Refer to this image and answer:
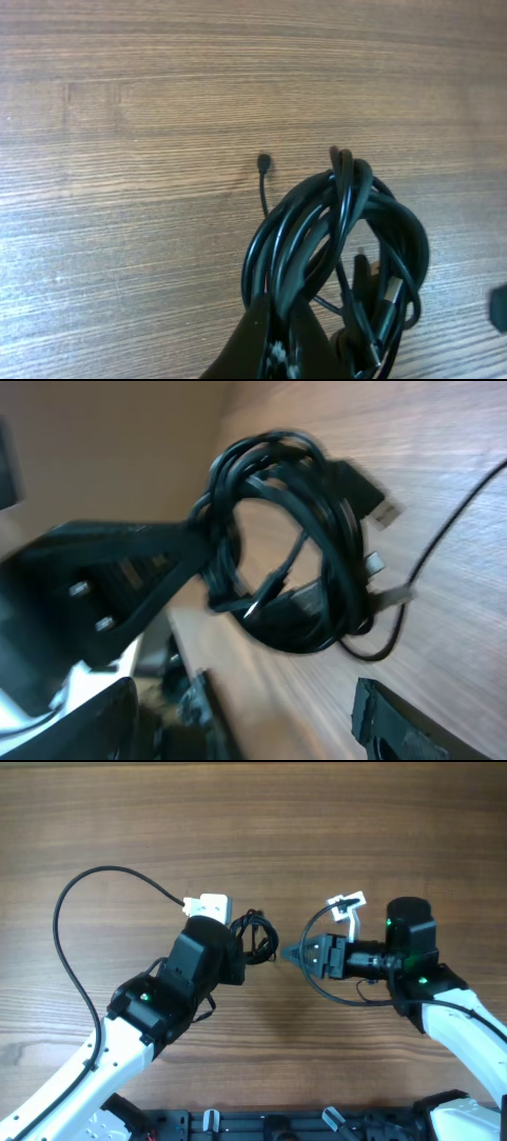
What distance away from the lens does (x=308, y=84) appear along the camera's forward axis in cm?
31.5

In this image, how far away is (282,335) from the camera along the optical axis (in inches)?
3.27

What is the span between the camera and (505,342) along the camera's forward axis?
26.7 centimetres

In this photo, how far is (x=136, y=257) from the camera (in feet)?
0.80

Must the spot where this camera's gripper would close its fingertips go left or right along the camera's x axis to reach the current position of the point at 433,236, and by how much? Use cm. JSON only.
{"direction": "right", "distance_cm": 15.1}

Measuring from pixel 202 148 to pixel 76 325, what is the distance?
5.88 inches

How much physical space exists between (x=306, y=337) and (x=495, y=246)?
312 mm

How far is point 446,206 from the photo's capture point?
29.9cm

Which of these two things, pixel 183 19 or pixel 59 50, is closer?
pixel 59 50

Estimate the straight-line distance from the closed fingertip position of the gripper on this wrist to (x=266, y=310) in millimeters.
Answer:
16

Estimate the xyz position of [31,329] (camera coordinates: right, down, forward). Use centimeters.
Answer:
(-13.6, 8.6, 22.1)

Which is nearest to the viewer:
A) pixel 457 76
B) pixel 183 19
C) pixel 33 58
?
pixel 33 58

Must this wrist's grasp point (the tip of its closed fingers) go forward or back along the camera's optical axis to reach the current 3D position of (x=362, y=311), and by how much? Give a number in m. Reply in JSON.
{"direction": "forward", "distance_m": 0.026}

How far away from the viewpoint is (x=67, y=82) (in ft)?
0.91

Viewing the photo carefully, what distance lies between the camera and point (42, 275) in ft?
0.76

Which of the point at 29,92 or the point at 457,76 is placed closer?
the point at 29,92

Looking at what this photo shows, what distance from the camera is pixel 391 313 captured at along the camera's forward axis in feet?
0.40

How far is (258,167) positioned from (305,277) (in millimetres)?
183

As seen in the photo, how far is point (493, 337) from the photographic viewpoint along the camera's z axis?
26.7 centimetres

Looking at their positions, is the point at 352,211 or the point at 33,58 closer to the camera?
the point at 352,211

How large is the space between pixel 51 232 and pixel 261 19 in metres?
0.26

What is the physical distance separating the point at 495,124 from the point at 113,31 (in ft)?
1.26

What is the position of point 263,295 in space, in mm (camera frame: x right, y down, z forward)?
(3, 28, 89)

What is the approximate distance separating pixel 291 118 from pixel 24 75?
20.9cm

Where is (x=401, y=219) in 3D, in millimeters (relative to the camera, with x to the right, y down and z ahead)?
(57, 12, 127)

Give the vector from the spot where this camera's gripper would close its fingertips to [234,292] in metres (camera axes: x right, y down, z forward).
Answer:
(-0.020, 0.040, 0.152)

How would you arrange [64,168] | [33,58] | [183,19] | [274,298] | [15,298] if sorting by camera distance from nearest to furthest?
[274,298], [15,298], [64,168], [33,58], [183,19]
